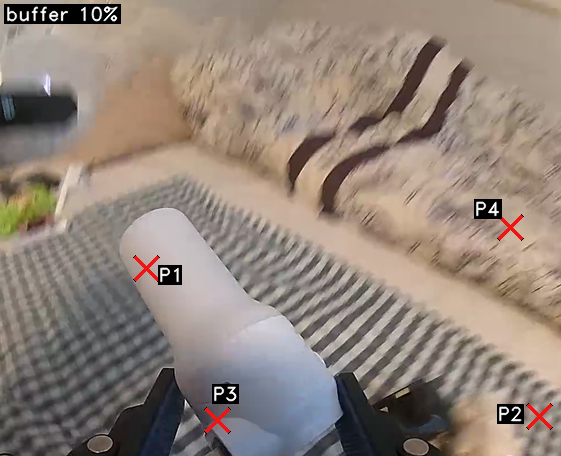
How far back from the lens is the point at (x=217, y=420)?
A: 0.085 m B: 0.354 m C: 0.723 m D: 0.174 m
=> A
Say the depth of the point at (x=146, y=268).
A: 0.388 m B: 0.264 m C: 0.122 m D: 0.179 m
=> C
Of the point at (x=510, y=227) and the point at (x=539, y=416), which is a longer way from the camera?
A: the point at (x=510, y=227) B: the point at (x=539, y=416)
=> A
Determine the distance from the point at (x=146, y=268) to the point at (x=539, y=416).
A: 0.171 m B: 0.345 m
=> B
